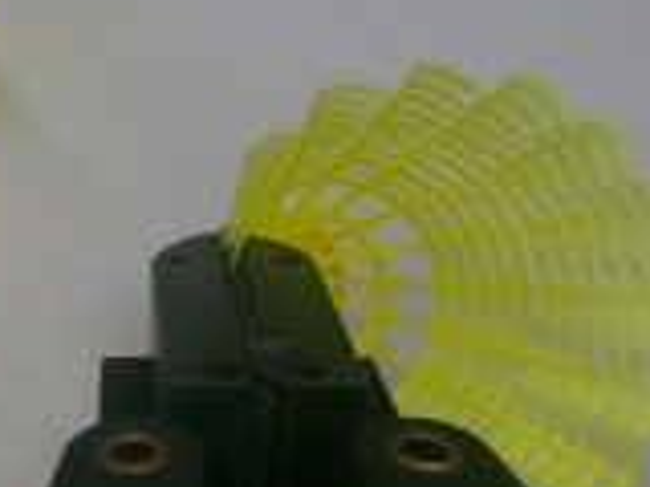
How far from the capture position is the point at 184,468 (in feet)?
0.235

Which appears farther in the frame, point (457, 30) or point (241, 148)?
point (457, 30)

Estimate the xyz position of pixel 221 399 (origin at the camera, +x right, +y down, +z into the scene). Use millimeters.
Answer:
(-10, 15, 84)

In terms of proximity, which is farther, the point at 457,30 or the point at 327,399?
the point at 457,30

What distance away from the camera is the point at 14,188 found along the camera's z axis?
0.203m

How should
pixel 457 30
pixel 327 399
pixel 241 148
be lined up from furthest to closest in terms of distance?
pixel 457 30 > pixel 241 148 > pixel 327 399

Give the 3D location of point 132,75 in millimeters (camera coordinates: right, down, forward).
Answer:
(-51, -44, 227)

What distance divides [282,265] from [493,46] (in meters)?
0.140

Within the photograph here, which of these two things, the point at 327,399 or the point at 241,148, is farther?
the point at 241,148

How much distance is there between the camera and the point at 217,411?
0.084 metres

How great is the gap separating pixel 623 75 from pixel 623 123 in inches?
0.69

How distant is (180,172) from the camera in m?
0.212

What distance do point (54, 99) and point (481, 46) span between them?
11.4 cm

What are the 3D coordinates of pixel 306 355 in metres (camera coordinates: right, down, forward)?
(-0.002, 0.011, 0.090)

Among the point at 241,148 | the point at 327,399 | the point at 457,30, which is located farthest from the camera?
the point at 457,30

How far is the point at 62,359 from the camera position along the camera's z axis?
18.1 cm

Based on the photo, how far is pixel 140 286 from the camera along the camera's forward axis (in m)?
0.193

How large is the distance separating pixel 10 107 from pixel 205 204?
5.9cm

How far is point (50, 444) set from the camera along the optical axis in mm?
170

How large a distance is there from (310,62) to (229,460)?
16.7cm

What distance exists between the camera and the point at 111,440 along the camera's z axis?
0.075m

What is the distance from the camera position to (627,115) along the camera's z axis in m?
0.239

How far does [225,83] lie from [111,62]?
1.21 inches
